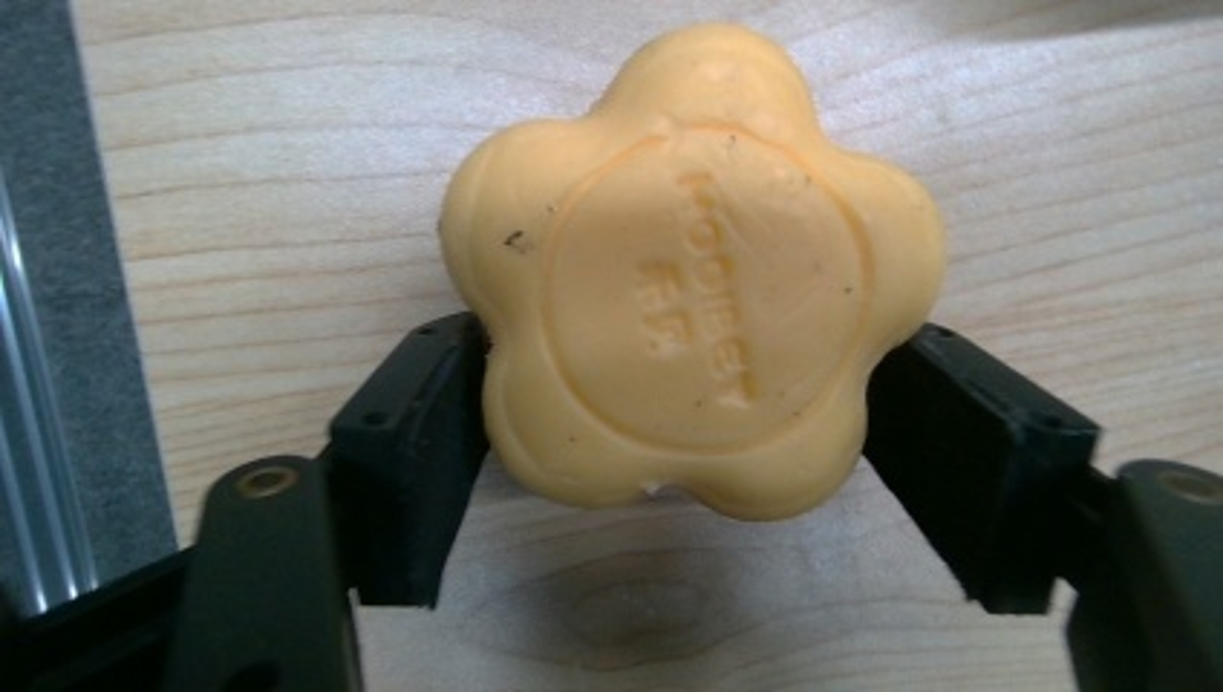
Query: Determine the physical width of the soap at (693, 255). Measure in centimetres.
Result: About 5.3 cm
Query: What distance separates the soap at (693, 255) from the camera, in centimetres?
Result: About 7.2 cm
